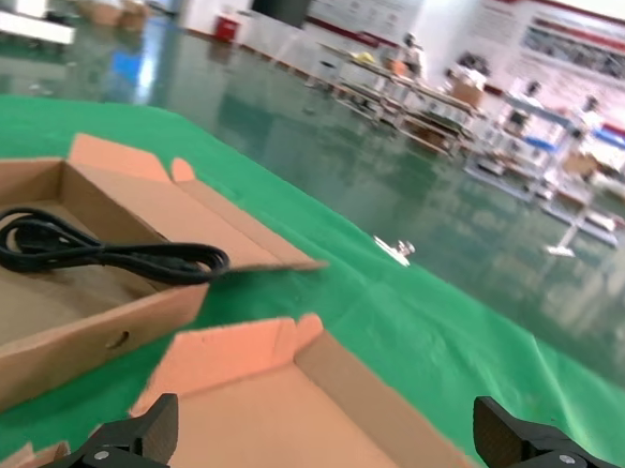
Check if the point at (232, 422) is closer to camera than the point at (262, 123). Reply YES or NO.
YES
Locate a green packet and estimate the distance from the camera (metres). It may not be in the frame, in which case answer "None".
None
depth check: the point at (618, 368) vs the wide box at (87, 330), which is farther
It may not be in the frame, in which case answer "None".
The point at (618, 368) is more distant.
